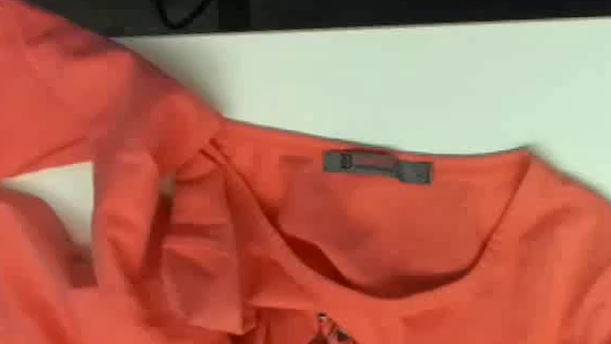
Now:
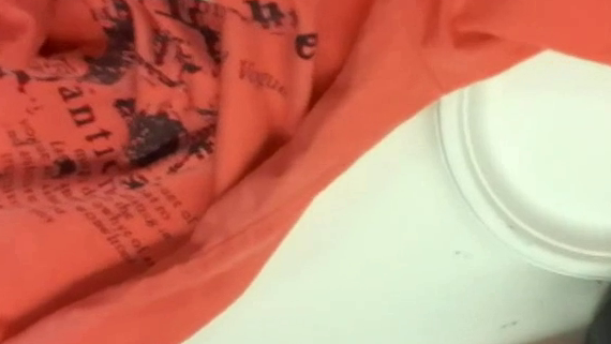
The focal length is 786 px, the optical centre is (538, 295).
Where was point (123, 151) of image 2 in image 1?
out of view
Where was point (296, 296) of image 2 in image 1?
out of view
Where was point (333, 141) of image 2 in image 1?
out of view
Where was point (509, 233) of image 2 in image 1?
out of view
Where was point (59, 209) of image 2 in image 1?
out of view
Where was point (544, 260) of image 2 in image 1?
out of view
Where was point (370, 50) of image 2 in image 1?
out of view
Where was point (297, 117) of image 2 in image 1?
out of view
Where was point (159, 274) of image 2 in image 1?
out of view
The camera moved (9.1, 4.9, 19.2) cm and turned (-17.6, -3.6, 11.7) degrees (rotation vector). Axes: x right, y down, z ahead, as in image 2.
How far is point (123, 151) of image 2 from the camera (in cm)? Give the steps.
Match in image 1: out of view, so can't triangulate
Estimated depth ≈ 38.1 cm
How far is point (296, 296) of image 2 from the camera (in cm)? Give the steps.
Match in image 1: out of view, so can't triangulate
Estimated depth ≈ 43.3 cm
